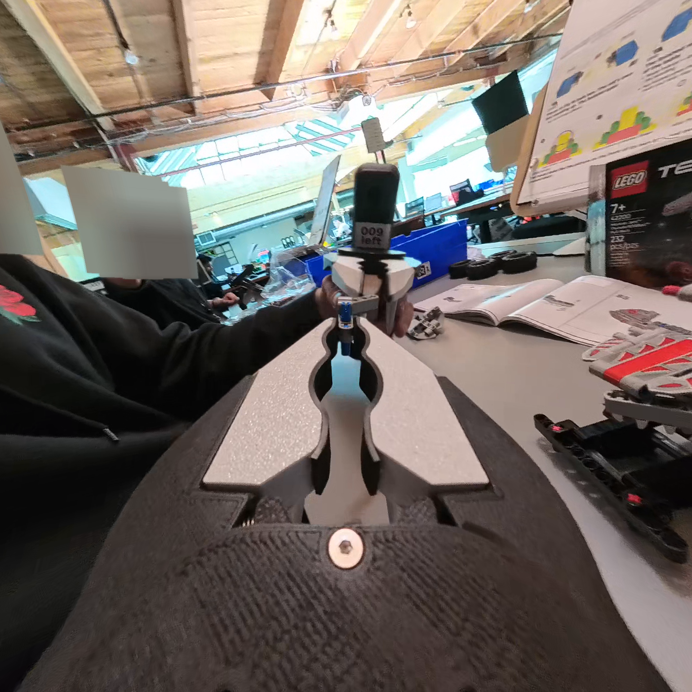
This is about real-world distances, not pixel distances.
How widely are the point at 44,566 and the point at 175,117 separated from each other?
6.06m

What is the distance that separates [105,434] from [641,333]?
359mm

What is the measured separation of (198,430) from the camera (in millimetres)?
75

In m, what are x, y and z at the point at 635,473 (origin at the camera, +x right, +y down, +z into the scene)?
(0.134, 0.059, 0.134)

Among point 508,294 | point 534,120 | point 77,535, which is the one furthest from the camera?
point 534,120

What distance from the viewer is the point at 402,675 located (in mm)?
38

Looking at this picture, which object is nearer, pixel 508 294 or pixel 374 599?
pixel 374 599

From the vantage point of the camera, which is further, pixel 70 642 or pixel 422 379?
pixel 422 379

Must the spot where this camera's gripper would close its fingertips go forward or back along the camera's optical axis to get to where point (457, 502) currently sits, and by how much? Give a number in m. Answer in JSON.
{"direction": "back", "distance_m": 0.093}

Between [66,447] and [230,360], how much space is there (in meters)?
0.20

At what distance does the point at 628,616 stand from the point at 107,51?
5.30m

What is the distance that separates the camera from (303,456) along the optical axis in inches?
2.72

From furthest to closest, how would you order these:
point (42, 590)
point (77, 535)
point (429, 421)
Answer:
point (77, 535)
point (42, 590)
point (429, 421)

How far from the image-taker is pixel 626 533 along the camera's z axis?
131mm

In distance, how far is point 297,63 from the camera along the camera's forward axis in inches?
176.41

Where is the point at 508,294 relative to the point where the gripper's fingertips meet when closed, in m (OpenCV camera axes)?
(0.221, -0.056, 0.242)

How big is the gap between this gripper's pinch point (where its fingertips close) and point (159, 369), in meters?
0.32

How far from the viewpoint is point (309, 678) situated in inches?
1.47

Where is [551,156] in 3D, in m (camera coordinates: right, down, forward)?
(0.348, -0.322, 0.493)

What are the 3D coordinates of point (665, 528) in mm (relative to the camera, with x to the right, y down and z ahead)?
(128, 73, 116)

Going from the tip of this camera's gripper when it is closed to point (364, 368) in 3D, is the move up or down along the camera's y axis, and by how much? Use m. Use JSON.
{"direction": "down", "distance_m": 0.023}

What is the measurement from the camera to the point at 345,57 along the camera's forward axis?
4.60 meters

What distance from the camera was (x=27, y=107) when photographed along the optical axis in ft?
11.57

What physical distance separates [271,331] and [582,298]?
366 millimetres

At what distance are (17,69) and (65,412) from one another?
16.967ft

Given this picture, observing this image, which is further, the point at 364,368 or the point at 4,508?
the point at 4,508

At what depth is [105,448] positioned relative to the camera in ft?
0.70
